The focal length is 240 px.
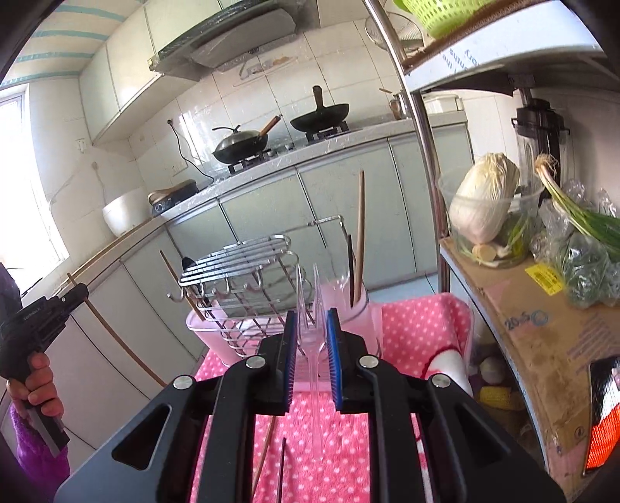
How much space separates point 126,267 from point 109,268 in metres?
0.096

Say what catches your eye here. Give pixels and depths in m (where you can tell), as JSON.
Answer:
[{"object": "wire dish rack", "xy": [248, 279]}, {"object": "clear plastic fork", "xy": [310, 328]}, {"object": "brown chopstick", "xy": [360, 232], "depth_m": 0.232}, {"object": "pink utensil cup", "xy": [358, 313], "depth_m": 0.231}]

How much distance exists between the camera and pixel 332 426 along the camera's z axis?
0.267m

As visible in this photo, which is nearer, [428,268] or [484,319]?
[484,319]

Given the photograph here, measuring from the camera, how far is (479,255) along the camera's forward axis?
0.365 meters

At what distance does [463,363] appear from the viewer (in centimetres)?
26.5

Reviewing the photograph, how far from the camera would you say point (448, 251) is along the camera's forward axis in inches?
18.42

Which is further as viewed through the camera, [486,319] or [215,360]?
[215,360]

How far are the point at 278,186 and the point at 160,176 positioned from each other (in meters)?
1.253

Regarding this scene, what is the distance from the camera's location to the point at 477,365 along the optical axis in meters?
0.523

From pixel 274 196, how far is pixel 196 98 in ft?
3.564

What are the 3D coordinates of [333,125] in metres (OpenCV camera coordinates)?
(0.110, -0.647, 1.057)

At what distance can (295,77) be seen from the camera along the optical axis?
1.170 m

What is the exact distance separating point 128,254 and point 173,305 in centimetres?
35.4

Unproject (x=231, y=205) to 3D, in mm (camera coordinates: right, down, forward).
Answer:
(-369, -231, 1031)

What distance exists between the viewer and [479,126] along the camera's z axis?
0.662 metres

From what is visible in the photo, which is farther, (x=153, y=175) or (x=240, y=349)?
(x=153, y=175)

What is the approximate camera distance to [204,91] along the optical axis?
122.2 cm
